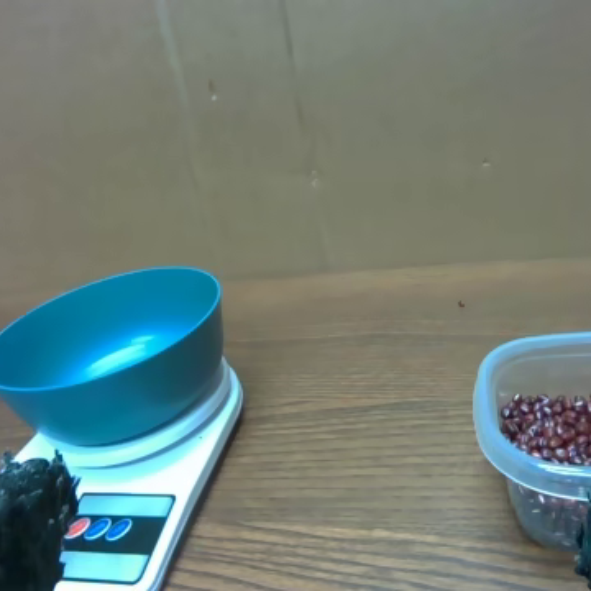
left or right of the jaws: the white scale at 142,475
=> Left.
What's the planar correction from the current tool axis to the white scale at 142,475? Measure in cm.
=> Left 12.8 cm; down 17.9 cm.
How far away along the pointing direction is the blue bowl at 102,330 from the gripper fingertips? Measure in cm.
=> 31.8 cm.
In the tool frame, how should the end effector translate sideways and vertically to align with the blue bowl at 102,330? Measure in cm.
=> Left 19.9 cm; down 14.2 cm.
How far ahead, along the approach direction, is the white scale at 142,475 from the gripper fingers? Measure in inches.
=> 7.5 in.
